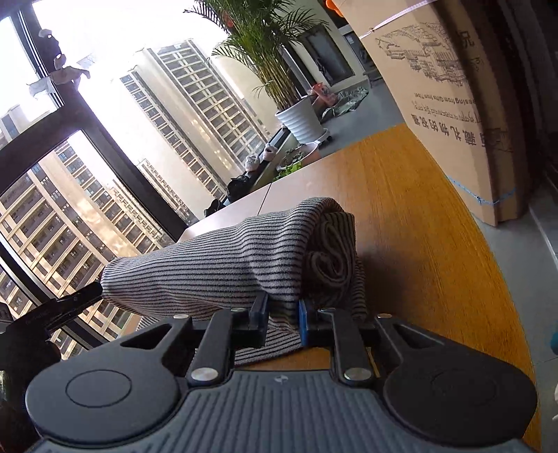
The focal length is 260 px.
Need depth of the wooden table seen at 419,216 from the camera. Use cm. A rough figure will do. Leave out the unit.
21
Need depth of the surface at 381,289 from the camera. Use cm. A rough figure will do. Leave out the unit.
18
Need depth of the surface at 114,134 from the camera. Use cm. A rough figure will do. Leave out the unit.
98
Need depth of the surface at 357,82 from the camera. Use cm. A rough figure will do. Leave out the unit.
325
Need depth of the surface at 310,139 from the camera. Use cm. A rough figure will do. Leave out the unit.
207
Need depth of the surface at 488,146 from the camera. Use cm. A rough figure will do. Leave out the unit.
49
